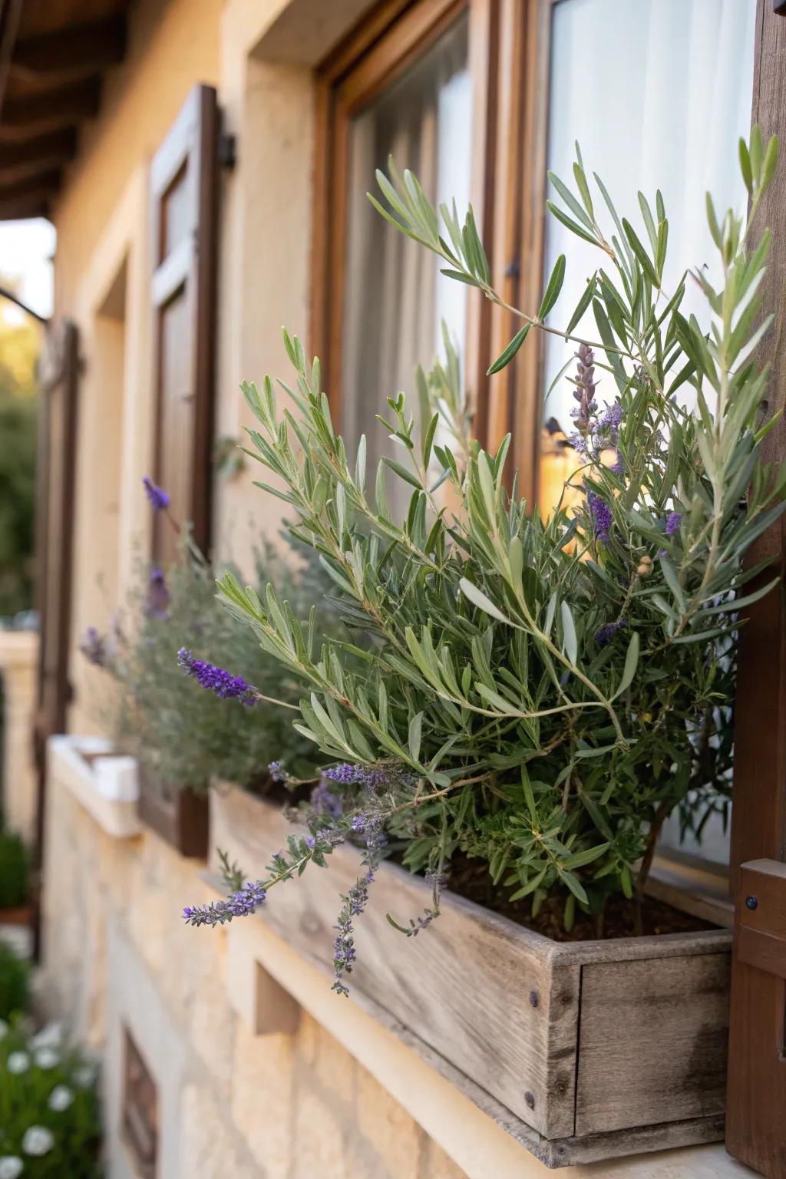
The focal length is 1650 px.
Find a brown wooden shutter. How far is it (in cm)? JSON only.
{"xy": [52, 541], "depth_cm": 374.3}
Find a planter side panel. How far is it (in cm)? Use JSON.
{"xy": [430, 972], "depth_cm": 138.4}
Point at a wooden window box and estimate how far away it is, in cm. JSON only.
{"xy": [521, 1002], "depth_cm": 126.4}
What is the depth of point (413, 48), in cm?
194.1
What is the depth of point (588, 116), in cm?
168.2
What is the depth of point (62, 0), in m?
2.91
